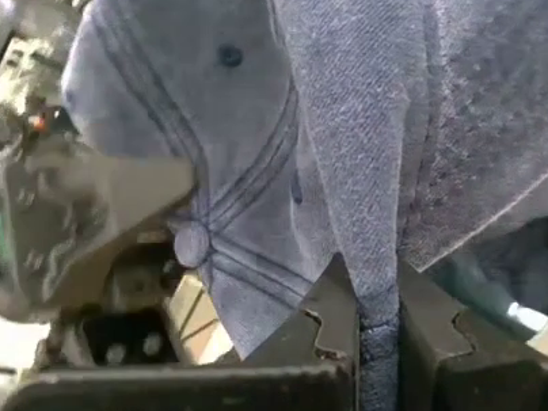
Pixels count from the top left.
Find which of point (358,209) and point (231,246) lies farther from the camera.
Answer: Point (231,246).
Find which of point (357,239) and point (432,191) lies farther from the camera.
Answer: Point (432,191).
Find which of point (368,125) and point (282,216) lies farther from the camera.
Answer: Point (282,216).
